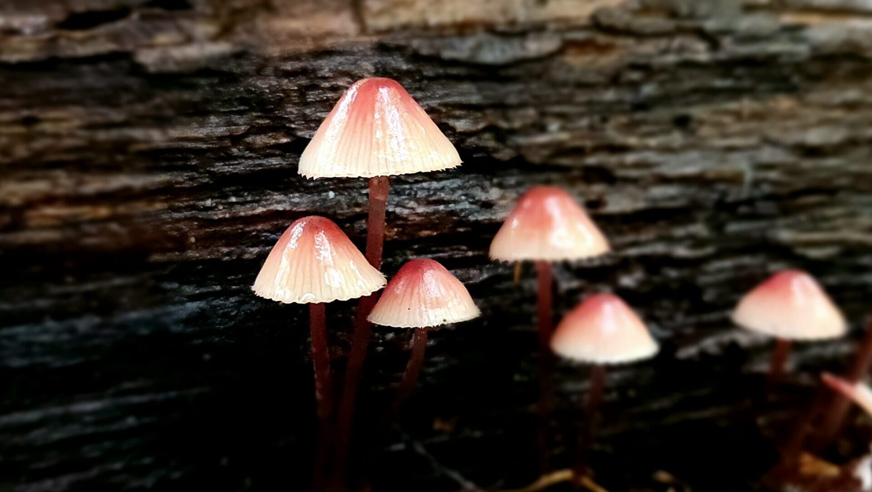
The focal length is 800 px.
Determine the length of the dark red stem located at x=360, y=323.
1: 20 cm
2: 5 cm
3: 10 cm
4: 41 cm
=> 2
Need depth of the dark red stem located at x=360, y=323 from the camera.
1: 18 cm
2: 8 cm
3: 12 cm
=> 3
